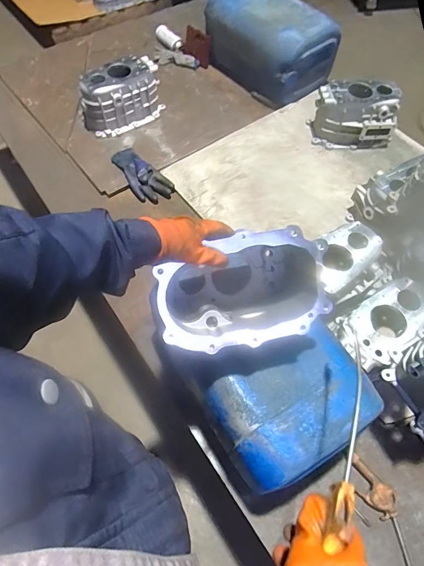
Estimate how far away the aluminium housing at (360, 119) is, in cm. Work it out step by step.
Edges: (307, 123), (397, 123)
Actual size ≈ 30.0 cm
Apparent size = 397 - 307 = 90 px
Focal length ≈ 380 px
Distance = focal length · actual size / apparent size = 380 · 30.0 / 90 = 126.7 cm
